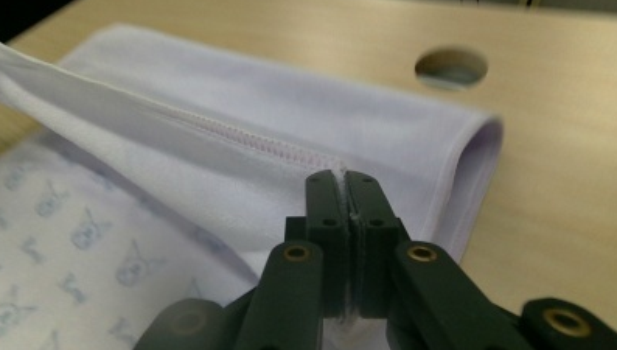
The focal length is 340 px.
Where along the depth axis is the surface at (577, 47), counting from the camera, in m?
Approx. 0.230 m
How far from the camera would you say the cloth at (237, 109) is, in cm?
Approx. 22.8 cm
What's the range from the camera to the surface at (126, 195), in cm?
Approx. 22.2 cm
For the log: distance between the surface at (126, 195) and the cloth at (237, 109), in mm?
Approx. 92 mm
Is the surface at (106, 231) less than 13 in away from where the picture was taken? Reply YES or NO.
YES
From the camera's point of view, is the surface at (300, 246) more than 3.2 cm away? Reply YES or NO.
YES
